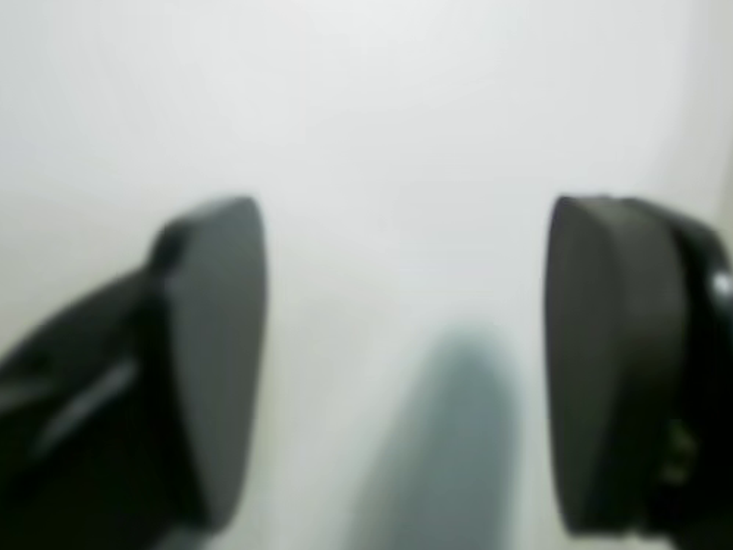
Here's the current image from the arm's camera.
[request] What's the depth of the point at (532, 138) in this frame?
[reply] 13.5 centimetres
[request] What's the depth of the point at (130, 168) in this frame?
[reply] 11.8 centimetres
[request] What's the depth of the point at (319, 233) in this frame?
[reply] 12.3 centimetres
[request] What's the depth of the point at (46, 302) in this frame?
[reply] 11.2 centimetres
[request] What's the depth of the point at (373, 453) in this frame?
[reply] 12.1 centimetres
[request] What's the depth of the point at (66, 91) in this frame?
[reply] 11.7 centimetres
